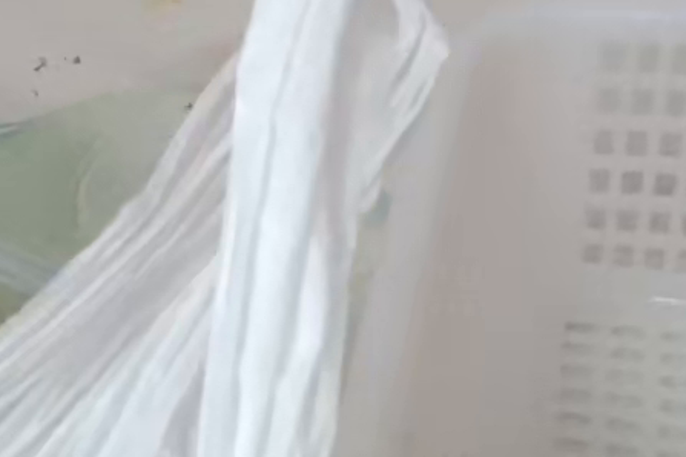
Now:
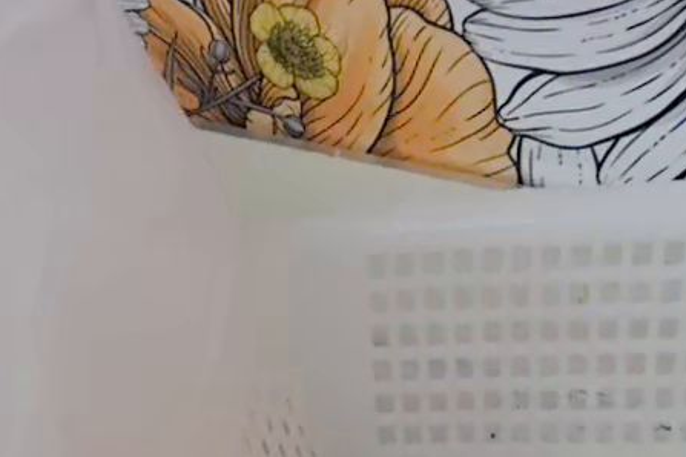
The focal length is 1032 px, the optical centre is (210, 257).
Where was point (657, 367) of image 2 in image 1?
out of view
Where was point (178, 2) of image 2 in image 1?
out of view
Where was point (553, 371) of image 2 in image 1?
out of view
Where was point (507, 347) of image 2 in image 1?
out of view
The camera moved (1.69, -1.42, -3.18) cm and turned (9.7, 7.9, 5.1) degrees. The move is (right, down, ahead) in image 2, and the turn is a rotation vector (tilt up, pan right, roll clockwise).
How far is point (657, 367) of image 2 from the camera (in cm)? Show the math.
In image 1: out of view, so can't triangulate
Estimated depth: about 38.4 cm
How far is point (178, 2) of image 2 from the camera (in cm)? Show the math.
In image 1: out of view, so can't triangulate
Estimated depth: about 64.6 cm
